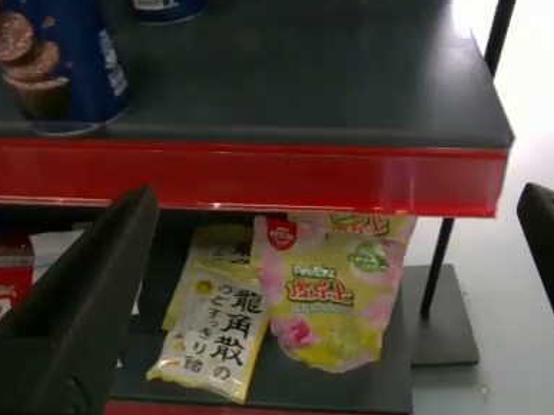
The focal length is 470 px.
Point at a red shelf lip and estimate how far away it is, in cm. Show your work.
Location: (430, 181)
Endpoints: (173, 208), (175, 142)
Apparent size = √((175 − 173)² + (208 − 142)²) = 66 px
Physical size ≈ 3.9 cm
Distance = focal length × physical size ÷ apparent size = 470 × 3.9 ÷ 66 = 27.8 cm
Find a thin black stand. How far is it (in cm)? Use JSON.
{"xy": [445, 347], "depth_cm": 107.1}
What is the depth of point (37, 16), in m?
0.229
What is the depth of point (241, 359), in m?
0.588
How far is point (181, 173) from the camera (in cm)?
26.7
